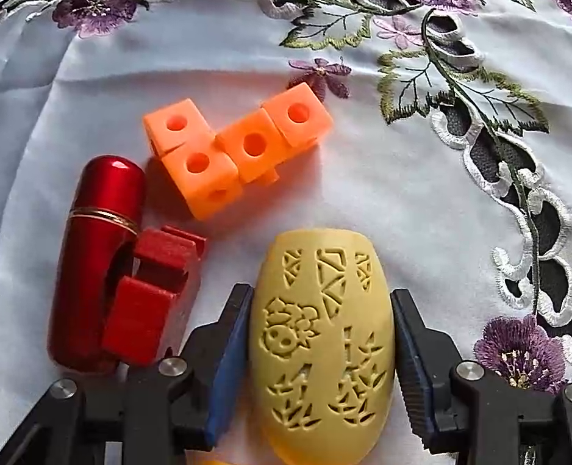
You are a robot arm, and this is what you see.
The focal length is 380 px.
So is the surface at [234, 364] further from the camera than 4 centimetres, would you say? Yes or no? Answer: yes
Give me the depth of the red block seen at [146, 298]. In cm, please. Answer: Roughly 9.2 centimetres.
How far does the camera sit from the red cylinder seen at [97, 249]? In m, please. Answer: It's 0.105 metres away.
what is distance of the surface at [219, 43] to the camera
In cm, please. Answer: Its depth is about 16.0 centimetres.
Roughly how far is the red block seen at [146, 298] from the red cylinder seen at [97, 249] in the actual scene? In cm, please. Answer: approx 2.7 centimetres
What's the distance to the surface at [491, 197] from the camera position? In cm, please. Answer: Roughly 13.8 centimetres from the viewpoint.
